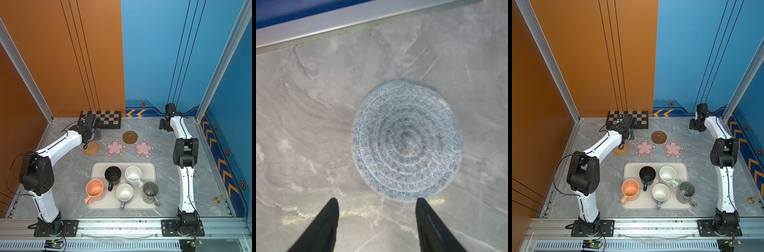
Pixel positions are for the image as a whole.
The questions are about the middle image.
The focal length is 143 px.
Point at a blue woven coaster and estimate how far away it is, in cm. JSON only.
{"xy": [407, 141], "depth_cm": 13.6}
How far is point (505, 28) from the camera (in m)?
0.137
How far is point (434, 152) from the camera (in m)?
0.133
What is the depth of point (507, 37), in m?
0.137
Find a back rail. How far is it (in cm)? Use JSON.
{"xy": [309, 28], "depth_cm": 16.9}
